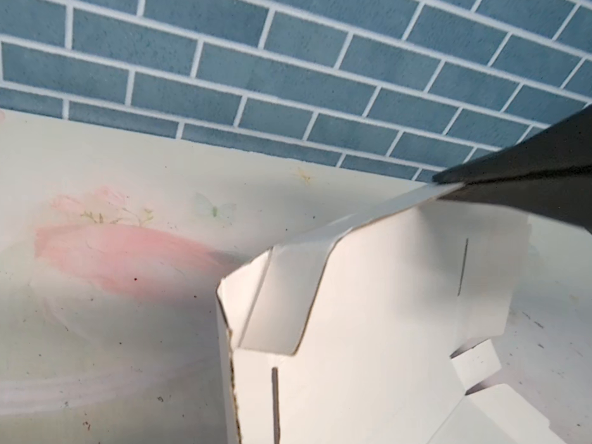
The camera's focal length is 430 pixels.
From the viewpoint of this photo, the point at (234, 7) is 45 centimeters away.
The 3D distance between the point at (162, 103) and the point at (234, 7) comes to 12 centimeters.
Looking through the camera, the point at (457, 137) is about 65 centimeters away.
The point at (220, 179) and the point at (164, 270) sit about 15 centimeters from each other.
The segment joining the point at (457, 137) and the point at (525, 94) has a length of 9 centimeters.
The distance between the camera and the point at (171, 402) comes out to 23 centimeters.
